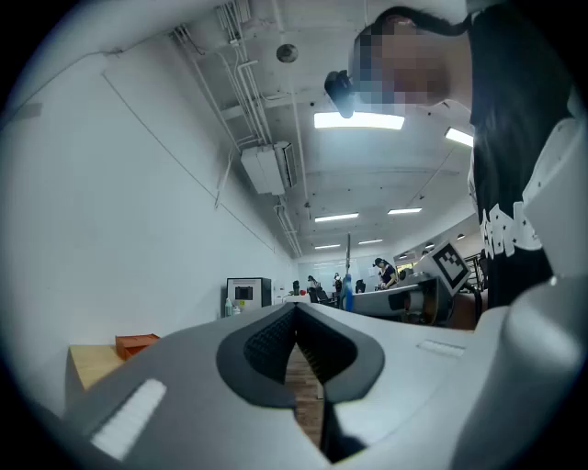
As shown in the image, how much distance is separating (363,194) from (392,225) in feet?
9.132

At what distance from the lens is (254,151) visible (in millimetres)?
1843

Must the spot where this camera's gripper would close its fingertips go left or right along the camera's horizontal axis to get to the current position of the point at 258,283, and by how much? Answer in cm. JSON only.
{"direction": "left", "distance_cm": 37.5}

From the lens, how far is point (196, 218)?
3.967ft

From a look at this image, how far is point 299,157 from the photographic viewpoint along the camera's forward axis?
8.099 feet

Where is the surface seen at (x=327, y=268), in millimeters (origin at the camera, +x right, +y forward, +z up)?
(1216, 4895, -1197)

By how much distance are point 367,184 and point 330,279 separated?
10.889ft

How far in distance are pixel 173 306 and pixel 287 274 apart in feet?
12.648

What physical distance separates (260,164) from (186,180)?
1097 mm

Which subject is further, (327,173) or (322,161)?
(327,173)

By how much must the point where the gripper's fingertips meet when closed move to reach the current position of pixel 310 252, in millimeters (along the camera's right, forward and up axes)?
(648, 5215, -617)

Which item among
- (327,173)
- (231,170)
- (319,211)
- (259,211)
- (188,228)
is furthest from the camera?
(319,211)

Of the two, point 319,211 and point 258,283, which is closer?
point 258,283

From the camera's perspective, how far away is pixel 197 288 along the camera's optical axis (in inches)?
41.84

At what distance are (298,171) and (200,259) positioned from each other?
242.4cm

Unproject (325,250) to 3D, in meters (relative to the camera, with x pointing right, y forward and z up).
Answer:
(1.221, 5.263, -0.560)

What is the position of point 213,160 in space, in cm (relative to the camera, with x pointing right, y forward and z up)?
(-106.7, 156.1, 100.6)

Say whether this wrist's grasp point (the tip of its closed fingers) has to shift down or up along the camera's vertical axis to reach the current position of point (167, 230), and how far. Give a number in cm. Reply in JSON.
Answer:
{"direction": "up", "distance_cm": 9.1}

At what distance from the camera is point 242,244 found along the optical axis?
2.091 metres

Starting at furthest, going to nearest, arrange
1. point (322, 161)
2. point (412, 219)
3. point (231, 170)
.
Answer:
point (412, 219) → point (322, 161) → point (231, 170)

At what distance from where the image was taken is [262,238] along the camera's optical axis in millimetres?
3035

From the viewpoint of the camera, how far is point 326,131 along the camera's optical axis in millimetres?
2016

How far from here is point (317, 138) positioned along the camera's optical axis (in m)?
2.134

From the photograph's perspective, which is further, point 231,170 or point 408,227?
point 408,227

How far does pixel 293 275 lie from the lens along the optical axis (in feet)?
16.316

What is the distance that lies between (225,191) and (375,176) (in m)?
3.297

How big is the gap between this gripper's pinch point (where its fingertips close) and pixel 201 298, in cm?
140.5
